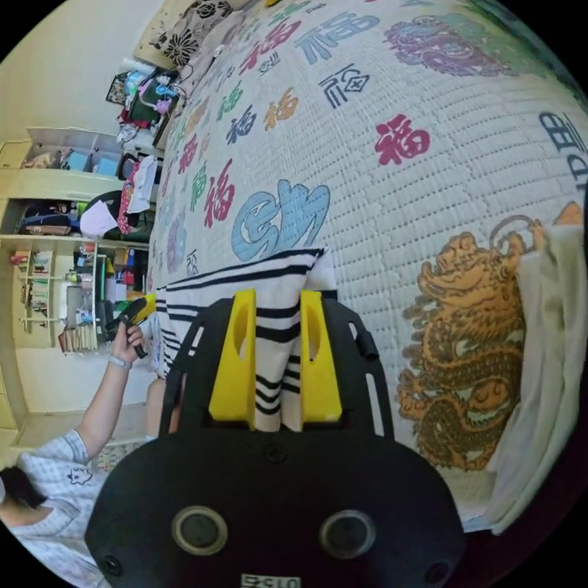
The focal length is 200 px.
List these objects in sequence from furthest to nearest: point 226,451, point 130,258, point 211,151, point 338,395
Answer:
point 130,258
point 211,151
point 338,395
point 226,451

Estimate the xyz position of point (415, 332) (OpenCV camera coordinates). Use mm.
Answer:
(69, 21, 104)

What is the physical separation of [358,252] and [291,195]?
0.09m

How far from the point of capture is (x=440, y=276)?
0.10 meters

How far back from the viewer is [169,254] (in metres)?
0.44

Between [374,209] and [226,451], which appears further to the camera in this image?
[374,209]

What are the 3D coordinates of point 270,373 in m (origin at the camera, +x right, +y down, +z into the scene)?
(-0.019, 0.066, 0.161)

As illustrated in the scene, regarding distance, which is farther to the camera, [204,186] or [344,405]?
[204,186]

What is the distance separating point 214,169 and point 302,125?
0.18 meters

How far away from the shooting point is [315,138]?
0.15 meters

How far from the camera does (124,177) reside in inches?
41.33

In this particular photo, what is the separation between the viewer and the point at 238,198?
22.6cm

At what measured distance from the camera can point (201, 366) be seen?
7.0 cm

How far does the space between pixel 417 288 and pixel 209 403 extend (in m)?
0.12

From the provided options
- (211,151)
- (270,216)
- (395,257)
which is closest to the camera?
(395,257)

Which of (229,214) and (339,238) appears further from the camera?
(229,214)

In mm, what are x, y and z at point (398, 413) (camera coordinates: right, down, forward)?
(66, 74, 105)

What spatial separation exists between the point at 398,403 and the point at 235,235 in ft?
0.74

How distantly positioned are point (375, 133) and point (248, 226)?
152mm

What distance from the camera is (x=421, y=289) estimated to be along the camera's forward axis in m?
0.10

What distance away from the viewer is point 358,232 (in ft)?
0.42

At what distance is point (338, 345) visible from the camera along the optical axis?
8.3 cm

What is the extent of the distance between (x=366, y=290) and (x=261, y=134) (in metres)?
0.22
